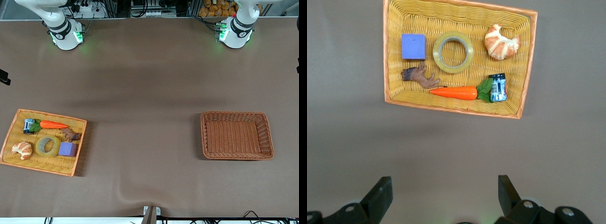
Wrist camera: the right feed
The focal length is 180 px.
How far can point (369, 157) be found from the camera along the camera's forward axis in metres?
0.60

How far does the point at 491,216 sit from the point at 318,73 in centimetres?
74.6

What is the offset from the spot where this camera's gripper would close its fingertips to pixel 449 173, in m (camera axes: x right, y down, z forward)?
(-0.017, 0.148, 0.451)

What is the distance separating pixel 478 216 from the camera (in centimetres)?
64.9

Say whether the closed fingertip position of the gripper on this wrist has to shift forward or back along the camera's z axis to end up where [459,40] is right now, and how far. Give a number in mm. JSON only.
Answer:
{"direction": "forward", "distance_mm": 326}

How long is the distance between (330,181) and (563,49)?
872mm

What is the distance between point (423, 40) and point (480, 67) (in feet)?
0.60

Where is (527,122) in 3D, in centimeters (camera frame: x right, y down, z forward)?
(22.6, 3.1, 58.1)

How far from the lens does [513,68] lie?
21.26 inches

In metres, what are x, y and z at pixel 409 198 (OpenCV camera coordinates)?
(-0.169, 0.303, 0.634)

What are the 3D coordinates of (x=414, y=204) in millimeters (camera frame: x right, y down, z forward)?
(-154, 326, 639)

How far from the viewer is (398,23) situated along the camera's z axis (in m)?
0.49

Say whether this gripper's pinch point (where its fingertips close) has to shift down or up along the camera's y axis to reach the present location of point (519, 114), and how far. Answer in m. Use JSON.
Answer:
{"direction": "up", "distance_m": 0.053}

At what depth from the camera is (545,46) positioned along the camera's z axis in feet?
1.75

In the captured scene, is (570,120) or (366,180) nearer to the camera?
(570,120)

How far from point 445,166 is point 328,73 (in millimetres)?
469

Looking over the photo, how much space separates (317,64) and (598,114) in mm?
893

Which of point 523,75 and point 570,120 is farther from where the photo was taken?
point 570,120

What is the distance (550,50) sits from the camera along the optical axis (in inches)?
21.05

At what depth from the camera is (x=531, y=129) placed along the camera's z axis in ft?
1.92

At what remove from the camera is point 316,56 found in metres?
0.54

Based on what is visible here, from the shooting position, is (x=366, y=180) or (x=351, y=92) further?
(x=366, y=180)

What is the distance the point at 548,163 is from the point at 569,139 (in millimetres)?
104

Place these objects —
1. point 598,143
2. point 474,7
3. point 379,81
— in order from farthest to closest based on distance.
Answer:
point 598,143
point 379,81
point 474,7

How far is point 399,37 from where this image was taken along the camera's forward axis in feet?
1.66

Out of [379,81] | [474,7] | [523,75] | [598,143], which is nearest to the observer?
[474,7]

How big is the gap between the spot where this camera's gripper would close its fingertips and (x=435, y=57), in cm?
40.1
